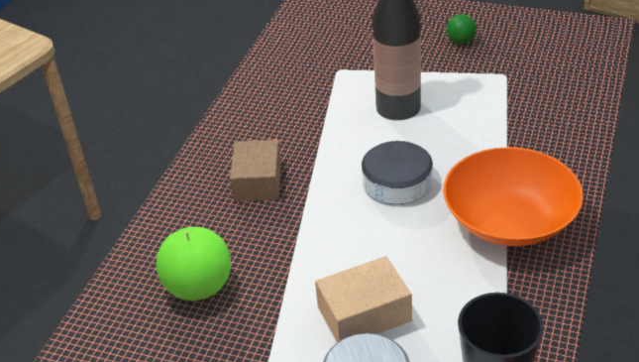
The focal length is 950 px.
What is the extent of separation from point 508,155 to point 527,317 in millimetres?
300

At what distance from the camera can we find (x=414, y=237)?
1.076m

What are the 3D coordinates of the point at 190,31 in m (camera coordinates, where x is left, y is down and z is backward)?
(0.371, -0.431, -2.734)

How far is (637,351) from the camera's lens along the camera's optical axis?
1.771 meters

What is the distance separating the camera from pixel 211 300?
1029 millimetres

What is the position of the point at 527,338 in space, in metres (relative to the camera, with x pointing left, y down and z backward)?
(-0.191, 0.144, -0.869)

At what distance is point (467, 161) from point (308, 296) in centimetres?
25.0

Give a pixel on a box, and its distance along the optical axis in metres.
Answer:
(364, 300), 0.955 metres

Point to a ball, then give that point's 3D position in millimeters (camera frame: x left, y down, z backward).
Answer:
(461, 29), at (-200, -214, -1336)

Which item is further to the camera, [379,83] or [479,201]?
[379,83]

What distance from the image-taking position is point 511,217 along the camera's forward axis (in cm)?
108.3

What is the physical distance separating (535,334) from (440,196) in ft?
0.996

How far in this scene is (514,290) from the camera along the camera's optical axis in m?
1.008

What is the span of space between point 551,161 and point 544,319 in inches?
8.16

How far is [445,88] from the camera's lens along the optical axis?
1.286 meters

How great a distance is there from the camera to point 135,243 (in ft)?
3.620

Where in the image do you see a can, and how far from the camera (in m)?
(396,172), 1.110 m

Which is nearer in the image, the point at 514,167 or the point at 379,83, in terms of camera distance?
the point at 514,167

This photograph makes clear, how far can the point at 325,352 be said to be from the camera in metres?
0.962

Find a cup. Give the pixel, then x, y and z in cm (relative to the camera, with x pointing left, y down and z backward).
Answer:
[499,335], at (-17.0, 14.5, -89.2)
